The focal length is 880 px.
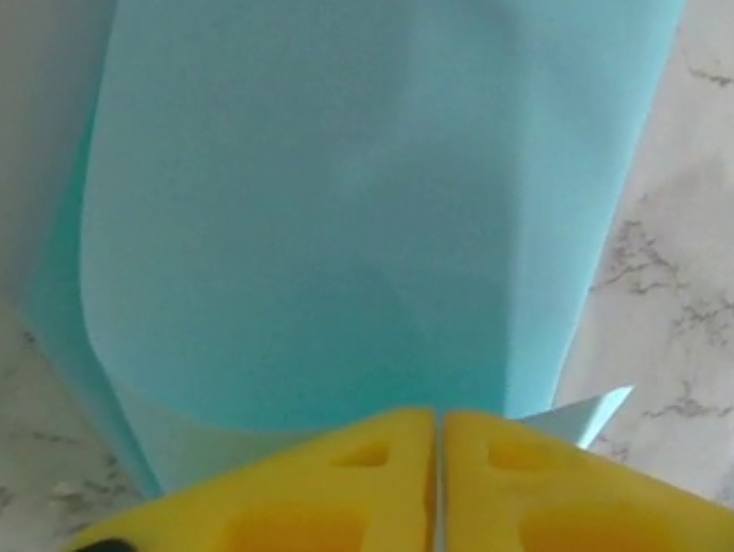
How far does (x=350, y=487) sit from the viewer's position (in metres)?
0.075

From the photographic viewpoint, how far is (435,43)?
0.367 ft

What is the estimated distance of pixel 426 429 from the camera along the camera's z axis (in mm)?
85

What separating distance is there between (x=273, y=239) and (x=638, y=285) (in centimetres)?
8.7

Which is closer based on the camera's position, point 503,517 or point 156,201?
point 503,517

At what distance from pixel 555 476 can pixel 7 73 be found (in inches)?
2.27

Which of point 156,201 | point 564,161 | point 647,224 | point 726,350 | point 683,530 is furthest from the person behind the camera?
point 726,350

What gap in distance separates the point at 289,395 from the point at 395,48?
0.045 m

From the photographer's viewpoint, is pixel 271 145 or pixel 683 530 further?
pixel 271 145

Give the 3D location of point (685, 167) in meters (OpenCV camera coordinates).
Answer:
(0.061, -0.021, 0.164)

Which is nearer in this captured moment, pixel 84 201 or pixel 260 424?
pixel 84 201

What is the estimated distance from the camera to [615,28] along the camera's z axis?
0.448 ft

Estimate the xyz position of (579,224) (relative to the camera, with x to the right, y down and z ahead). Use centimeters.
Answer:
(3.5, -0.9, 14.5)

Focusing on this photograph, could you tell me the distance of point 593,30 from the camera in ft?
0.436

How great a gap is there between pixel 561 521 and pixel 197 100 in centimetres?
5.3

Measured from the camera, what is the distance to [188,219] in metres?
0.094

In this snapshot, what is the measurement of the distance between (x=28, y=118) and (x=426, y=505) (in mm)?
48

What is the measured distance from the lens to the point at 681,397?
0.193 metres

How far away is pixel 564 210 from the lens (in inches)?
5.54

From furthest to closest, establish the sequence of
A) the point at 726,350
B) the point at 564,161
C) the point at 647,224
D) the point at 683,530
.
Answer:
the point at 726,350
the point at 647,224
the point at 564,161
the point at 683,530

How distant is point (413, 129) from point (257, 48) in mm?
28

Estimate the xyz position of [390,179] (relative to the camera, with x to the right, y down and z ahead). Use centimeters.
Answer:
(0.3, -1.3, 11.4)

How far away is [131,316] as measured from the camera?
9.3cm
